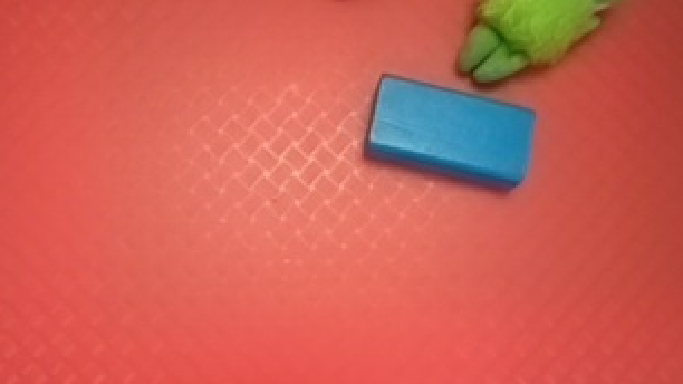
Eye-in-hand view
Poking the blue block at [449, 130] so it moves toward the image's vertical centre line: left or right side? Answer in JSON.
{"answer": "right"}

Compared with the spot now at the image centre, does the blue block at [449, 130] slip out of the picture earlier or later when the camera turns left? Answer in JSON.
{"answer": "earlier"}

